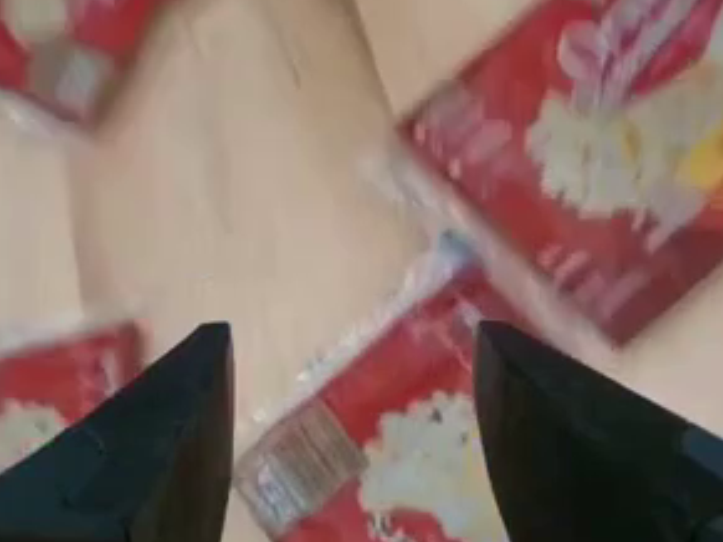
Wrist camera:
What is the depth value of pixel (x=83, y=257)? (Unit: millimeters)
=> 315 millimeters.
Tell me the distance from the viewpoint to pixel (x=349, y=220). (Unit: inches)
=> 11.3 inches.
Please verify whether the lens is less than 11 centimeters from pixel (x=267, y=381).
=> No.
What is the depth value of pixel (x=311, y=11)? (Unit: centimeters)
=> 32.0 centimeters.
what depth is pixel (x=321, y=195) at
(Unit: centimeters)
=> 29.3 centimeters.
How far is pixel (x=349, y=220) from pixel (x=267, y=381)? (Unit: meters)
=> 0.063 meters.
